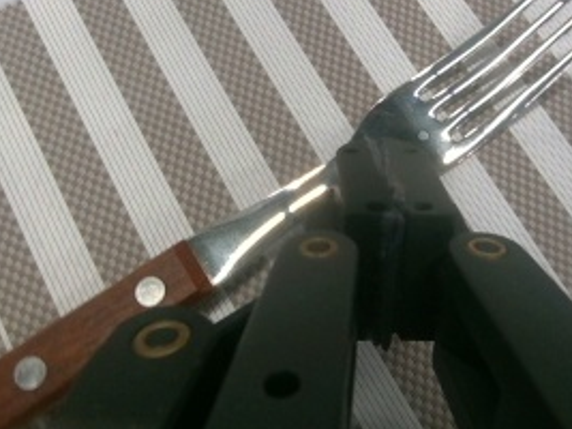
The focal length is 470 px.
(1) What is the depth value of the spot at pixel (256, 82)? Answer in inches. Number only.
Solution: 4.7
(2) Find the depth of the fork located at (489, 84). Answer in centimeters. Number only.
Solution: 11.3
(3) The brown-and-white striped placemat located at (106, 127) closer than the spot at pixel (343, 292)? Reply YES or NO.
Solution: NO
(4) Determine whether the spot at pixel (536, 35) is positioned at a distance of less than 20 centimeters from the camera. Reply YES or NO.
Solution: YES
